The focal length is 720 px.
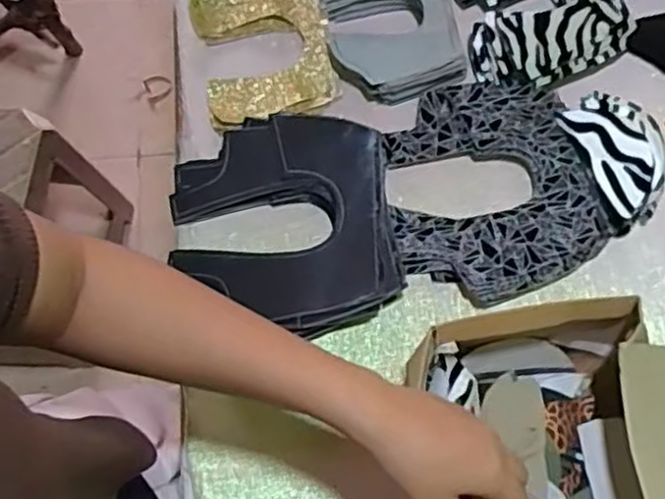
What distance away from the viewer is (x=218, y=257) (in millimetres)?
607

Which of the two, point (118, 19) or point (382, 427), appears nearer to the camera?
point (382, 427)

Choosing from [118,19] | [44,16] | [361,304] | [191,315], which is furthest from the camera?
[118,19]

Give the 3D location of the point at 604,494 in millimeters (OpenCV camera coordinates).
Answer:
(206, 186, 546)

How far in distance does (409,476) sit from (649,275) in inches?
13.21

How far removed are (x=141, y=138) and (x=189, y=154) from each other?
2.842ft

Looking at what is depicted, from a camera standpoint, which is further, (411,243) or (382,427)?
(411,243)

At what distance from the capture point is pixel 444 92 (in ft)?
2.211

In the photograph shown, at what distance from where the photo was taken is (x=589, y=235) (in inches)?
24.06

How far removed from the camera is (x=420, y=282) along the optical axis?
24.64 inches

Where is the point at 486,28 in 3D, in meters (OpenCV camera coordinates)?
(0.146, -0.209, 0.684)

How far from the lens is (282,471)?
569 millimetres

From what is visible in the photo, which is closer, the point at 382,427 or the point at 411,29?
the point at 382,427

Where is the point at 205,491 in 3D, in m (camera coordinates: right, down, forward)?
(-0.098, 0.187, 0.558)

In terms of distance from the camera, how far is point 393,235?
2.033ft

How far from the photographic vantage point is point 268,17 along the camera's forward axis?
708mm

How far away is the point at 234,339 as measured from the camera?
0.400 metres

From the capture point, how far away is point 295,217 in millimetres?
654

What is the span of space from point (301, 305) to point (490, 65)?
292 mm

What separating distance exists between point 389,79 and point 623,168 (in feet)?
0.733

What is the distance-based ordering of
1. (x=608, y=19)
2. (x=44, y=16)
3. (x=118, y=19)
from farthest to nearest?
(x=118, y=19) → (x=44, y=16) → (x=608, y=19)

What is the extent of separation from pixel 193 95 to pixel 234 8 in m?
0.105

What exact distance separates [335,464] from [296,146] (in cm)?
27.1
